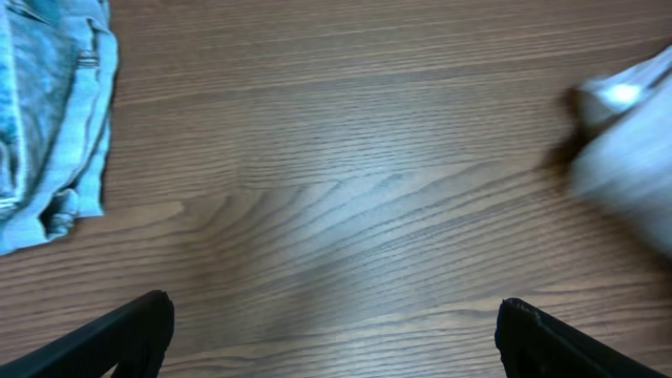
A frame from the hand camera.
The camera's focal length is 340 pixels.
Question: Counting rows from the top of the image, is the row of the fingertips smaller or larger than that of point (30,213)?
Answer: larger

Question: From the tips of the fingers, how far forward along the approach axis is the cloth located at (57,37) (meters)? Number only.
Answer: 0.202

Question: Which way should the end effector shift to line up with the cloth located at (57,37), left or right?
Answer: left

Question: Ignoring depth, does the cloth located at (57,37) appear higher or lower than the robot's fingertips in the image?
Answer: higher

